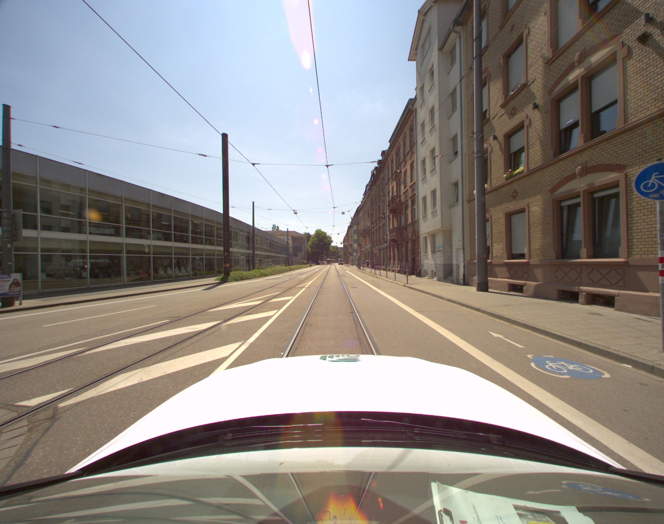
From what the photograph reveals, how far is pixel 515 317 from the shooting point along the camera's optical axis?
245 inches

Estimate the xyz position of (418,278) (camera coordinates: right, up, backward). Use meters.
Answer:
(6.60, -1.41, -19.92)

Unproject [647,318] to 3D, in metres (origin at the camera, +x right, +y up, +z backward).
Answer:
(6.90, -1.28, -5.52)

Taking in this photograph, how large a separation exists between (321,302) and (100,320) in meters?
6.56

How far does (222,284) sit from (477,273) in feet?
56.3

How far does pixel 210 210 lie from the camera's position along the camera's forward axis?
86.2 ft

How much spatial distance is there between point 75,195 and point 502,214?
22.7 m

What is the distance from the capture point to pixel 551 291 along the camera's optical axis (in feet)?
27.3

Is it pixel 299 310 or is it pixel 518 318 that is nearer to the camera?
pixel 518 318

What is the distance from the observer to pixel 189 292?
13909mm

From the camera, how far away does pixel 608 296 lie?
700cm

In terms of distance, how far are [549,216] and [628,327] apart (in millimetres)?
4661

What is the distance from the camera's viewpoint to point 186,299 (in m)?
10.9

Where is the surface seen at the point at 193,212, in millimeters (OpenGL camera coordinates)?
(-13604, 4530, -23606)

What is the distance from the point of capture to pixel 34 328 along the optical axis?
254 inches

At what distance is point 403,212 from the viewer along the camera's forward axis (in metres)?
25.9

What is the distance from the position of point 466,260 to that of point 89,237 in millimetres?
22182

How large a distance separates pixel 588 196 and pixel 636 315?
347 centimetres

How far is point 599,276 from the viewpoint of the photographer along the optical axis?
6870 millimetres

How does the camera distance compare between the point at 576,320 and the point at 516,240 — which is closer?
the point at 576,320

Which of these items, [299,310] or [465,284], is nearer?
[299,310]

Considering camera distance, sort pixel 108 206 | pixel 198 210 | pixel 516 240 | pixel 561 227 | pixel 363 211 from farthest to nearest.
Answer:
pixel 363 211 → pixel 198 210 → pixel 108 206 → pixel 516 240 → pixel 561 227

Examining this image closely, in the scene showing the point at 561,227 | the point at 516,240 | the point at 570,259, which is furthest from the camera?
the point at 516,240
